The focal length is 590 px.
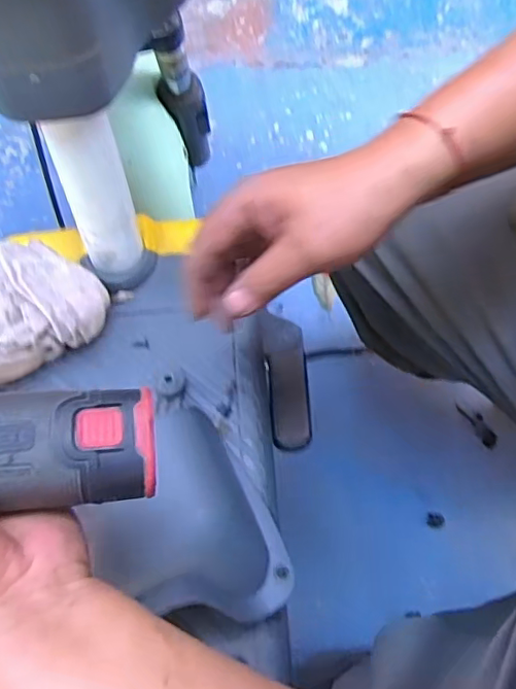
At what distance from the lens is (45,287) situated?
49.4 centimetres

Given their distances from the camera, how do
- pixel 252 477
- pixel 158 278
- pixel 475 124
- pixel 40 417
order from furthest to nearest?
pixel 158 278 > pixel 252 477 > pixel 475 124 > pixel 40 417

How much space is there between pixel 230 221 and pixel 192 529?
207mm

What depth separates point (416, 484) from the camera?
2.666ft

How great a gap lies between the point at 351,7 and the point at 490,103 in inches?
33.89

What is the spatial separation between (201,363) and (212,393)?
0.101ft

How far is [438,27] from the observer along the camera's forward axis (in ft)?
3.463

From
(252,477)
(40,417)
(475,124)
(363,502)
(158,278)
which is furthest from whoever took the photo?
(363,502)

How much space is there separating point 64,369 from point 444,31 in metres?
0.938

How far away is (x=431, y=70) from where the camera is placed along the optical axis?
3.329 ft

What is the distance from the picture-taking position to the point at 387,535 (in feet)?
2.595

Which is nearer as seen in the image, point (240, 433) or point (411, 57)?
point (240, 433)

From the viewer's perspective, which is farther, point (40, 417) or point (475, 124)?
point (475, 124)

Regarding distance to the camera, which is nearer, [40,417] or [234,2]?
[40,417]

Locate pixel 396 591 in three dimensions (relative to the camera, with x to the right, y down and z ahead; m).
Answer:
(0.174, 0.312, 0.761)

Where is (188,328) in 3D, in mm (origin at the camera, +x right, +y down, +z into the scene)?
(-63, -15, 537)

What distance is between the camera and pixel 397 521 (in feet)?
2.616

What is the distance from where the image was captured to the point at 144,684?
0.220m

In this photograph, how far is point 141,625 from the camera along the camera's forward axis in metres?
0.242

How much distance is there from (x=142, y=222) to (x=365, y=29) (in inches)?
28.90

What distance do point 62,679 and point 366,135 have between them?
94.2 cm

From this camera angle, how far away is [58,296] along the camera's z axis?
1.626 feet

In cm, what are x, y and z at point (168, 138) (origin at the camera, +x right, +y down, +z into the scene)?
(-9.5, -21.9, 62.1)
